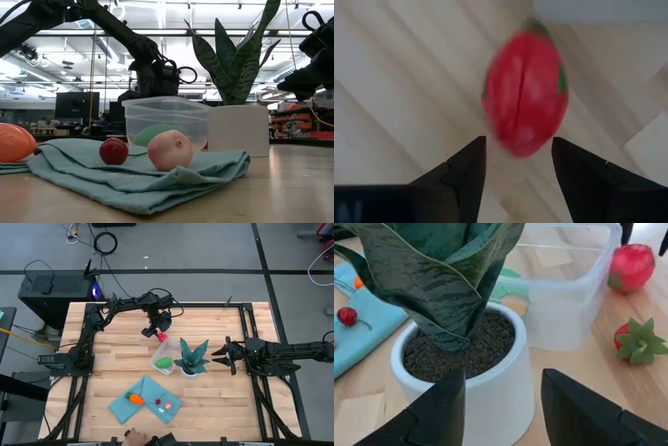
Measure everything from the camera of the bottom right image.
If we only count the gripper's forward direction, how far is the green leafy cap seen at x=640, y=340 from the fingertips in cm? For the fingertips to be even with the green leafy cap seen at x=640, y=340, the arm must advance 14.2 centimeters.
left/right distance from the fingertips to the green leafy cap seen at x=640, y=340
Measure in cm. The left-right offset of the green leafy cap seen at x=640, y=340 with respect to the end effector is 12.1 centimeters right.
